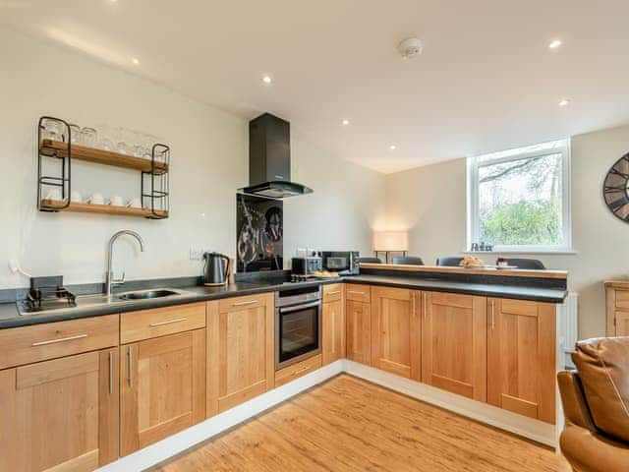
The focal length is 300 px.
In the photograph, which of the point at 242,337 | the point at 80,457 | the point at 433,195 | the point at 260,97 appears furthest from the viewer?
the point at 433,195

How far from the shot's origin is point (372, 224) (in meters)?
4.92

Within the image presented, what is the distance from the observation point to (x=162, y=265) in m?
2.35

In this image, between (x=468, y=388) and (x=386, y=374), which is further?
(x=386, y=374)

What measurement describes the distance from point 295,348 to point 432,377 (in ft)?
3.68

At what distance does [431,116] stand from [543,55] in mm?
1038

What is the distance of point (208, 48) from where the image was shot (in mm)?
1947

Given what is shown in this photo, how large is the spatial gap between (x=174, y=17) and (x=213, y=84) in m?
0.69

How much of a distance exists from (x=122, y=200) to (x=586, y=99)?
12.8 feet

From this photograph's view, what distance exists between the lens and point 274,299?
2377 mm

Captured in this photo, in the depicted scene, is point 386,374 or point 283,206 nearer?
point 386,374

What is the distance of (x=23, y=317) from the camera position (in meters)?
1.32

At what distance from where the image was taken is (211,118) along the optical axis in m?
2.73

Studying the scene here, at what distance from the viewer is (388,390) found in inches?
102

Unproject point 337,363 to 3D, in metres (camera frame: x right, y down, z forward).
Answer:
(0.23, 1.26, 2.95)

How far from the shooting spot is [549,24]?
171cm

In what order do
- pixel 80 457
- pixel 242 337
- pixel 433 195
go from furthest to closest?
pixel 433 195 > pixel 242 337 > pixel 80 457

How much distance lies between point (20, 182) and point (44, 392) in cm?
122

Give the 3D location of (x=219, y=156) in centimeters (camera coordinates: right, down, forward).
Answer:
(-88, -74, 278)

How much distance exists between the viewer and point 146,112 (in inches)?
91.0

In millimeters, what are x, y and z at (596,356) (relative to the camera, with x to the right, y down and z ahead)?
(1007, 431, 1064)

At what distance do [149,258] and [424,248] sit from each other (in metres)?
3.95

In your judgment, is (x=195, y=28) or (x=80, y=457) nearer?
(x=80, y=457)
